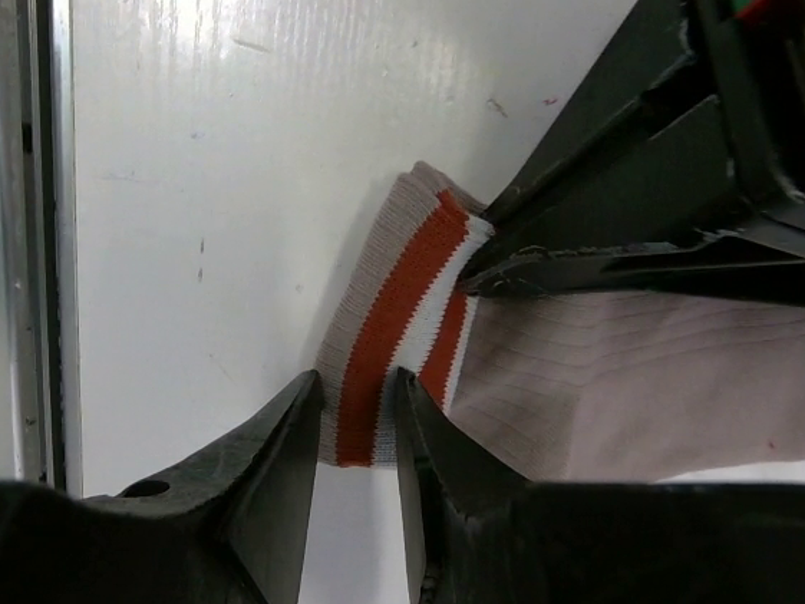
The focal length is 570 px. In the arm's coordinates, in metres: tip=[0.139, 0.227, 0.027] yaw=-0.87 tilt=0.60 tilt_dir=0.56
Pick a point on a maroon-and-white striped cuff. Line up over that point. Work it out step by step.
Maroon-and-white striped cuff: at (401, 319)
Where the gripper would land: (354, 376)
Error right in the picture ≈ 0.012 m
Error up in the picture ≈ 0.016 m
Picture right, in the arm's axes = (cos(yaw), sin(yaw)) = (cos(-0.87), sin(-0.87)) = (0.645, -0.764)
Picture up, in the arm's axes = (-sin(yaw), cos(yaw)) = (0.764, 0.645)
Move = error right · picture right + error up · picture up = 0.012 · (0.645, -0.764) + 0.016 · (0.764, 0.645) = (0.020, 0.001) m
Target = tip + move = (0.139, 0.227) + (0.020, 0.001) = (0.159, 0.228) m
Distance to move = √(0.020² + 0.001²) = 0.02002 m
Lined up already (within 0.02 m)? 0.02002 ≥ 0.02, so no
